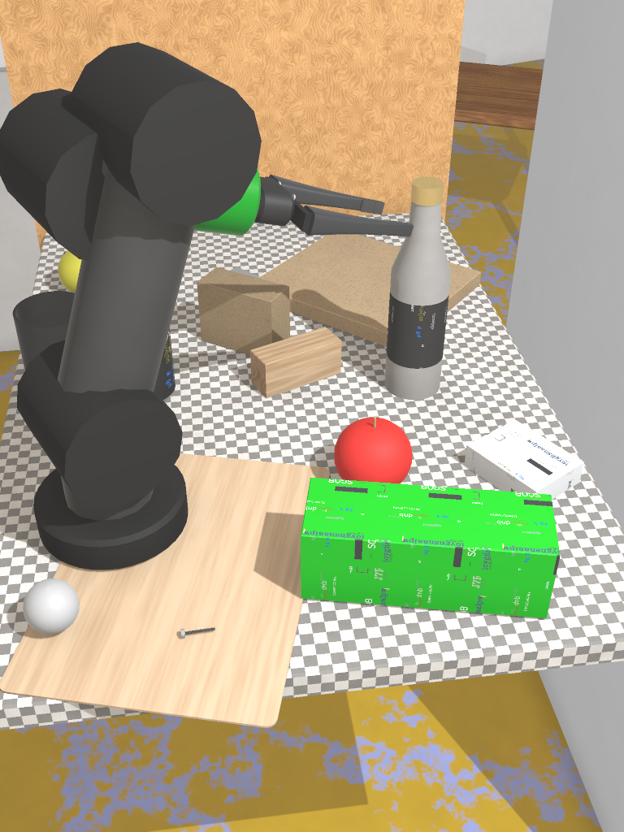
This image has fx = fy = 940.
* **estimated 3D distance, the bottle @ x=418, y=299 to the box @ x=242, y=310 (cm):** 21.4
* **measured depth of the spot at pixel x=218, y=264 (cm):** 125.5
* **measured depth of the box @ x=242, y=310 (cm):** 104.4
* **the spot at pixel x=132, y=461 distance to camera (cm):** 75.5
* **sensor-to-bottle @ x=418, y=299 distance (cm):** 93.3
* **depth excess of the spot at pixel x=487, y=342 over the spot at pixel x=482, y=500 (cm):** 33.3
